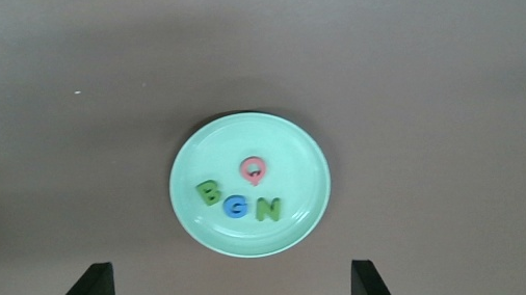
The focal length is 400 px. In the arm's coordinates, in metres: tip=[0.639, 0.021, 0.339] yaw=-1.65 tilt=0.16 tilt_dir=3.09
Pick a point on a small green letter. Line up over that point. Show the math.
Small green letter: pixel (264, 208)
Spot straight below the gripper: (245, 95)
Offset right in the image ≈ 0.022 m
Offset up in the image ≈ -0.151 m
Image right, in the arm's axes = (cos(yaw), sin(yaw)) = (cos(-1.65), sin(-1.65)) = (-0.079, -0.997)
Image up, in the arm's axes = (-sin(yaw), cos(yaw)) = (0.997, -0.079)
Move = offset right × image right + offset up × image up = 0.022 × (-0.079, -0.997) + (-0.151) × (0.997, -0.079) = (-0.152, -0.010) m
Goal = tip + move = (0.639, 0.021) + (-0.152, -0.010) = (0.487, 0.011) m
Length of the move = √((-0.152)² + (-0.010)²) = 0.152 m
Already lined up (within 0.02 m)? 0.152 ≥ 0.02, so no
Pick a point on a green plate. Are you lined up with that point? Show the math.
Green plate: pixel (251, 180)
Spot straight below the gripper: (245, 95)
Offset right in the image ≈ 0.005 m
Offset up in the image ≈ -0.109 m
Image right, in the arm's axes = (cos(yaw), sin(yaw)) = (cos(-1.65), sin(-1.65)) = (-0.079, -0.997)
Image up, in the arm's axes = (-sin(yaw), cos(yaw)) = (0.997, -0.079)
Move = offset right × image right + offset up × image up = 0.005 × (-0.079, -0.997) + (-0.109) × (0.997, -0.079) = (-0.109, 0.004) m
Goal = tip + move = (0.639, 0.021) + (-0.109, 0.004) = (0.530, 0.025) m
Length of the move = √((-0.109)² + 0.004²) = 0.109 m
Lined up (within 0.02 m)? 0.109 ≥ 0.02, so no
